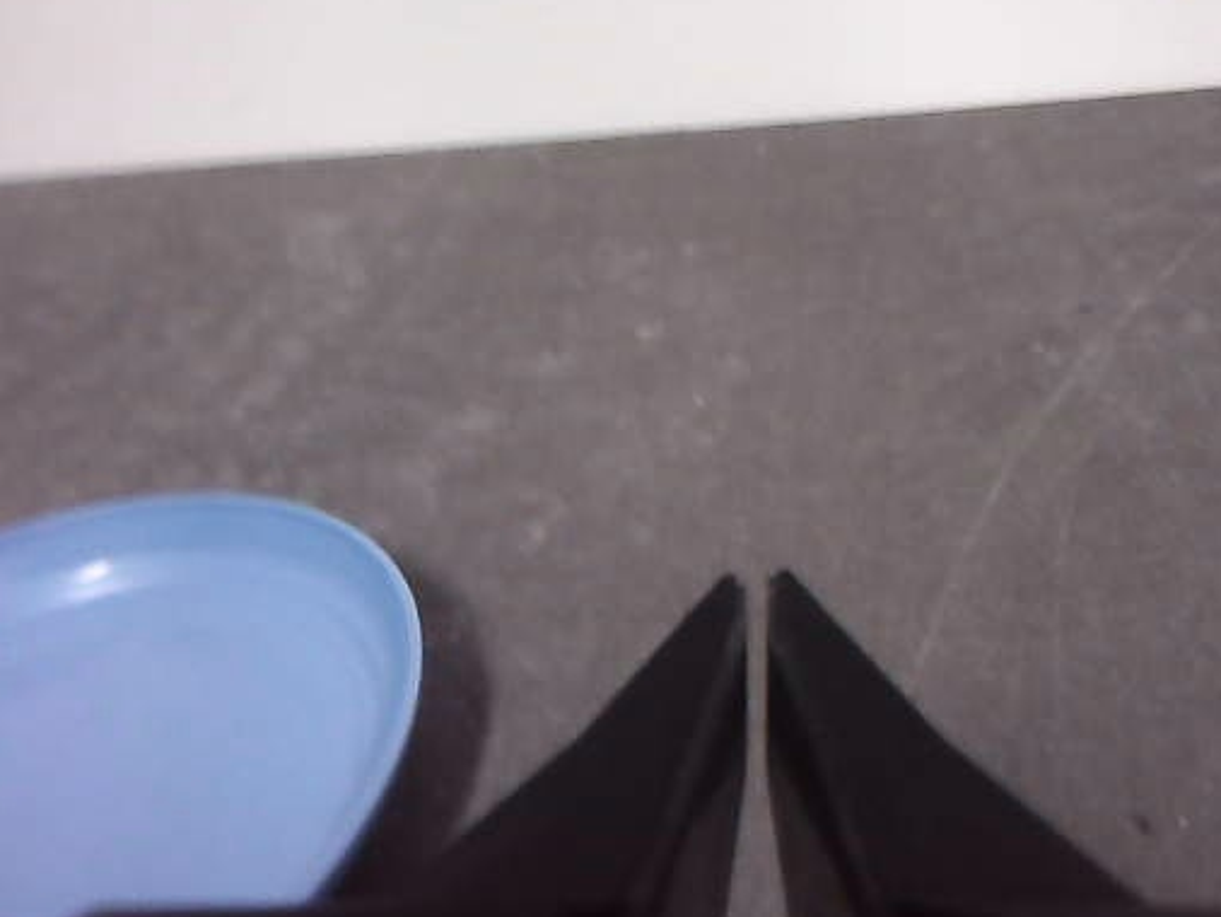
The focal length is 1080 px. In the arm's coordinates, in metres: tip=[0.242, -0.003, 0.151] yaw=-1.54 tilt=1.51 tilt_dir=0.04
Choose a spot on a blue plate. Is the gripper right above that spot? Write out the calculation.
Blue plate: at (165, 705)
Where the gripper would land: below the picture
Offset right in the picture ~ -0.174 m
Offset up in the picture ~ 0.129 m
Picture right, in the arm's axes = (cos(yaw), sin(yaw)) = (cos(-1.54), sin(-1.54)) = (0.031, -1.000)
Picture up, in the arm's axes = (-sin(yaw), cos(yaw)) = (1.000, 0.031)
Move = offset right * picture right + offset up * picture up = -0.174 * (0.031, -1.000) + 0.129 * (1.000, 0.031) = (0.124, 0.178) m
Target = tip + move = (0.242, -0.003) + (0.124, 0.178) = (0.366, 0.175) m
Length of the move = sqrt(0.124**2 + 0.178**2) = 0.217 m
Lined up (within 0.02 m)? 0.217 >= 0.02, so no
